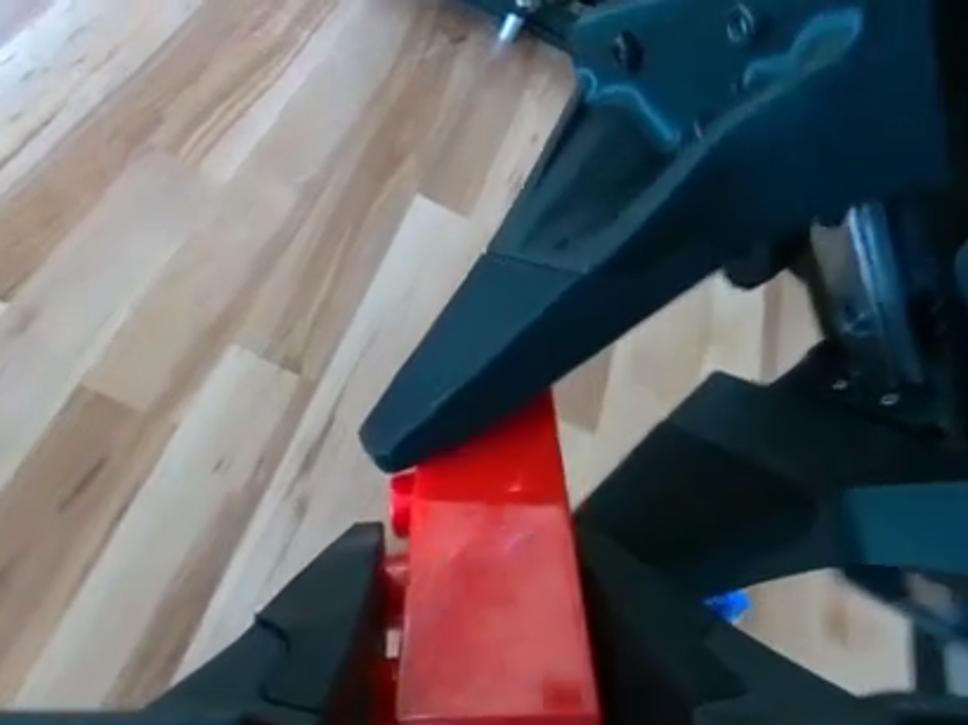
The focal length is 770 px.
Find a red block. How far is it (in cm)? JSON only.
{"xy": [499, 719], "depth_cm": 7.4}
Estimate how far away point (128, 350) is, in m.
0.327
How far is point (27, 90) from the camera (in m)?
0.378
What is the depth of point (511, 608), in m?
0.084
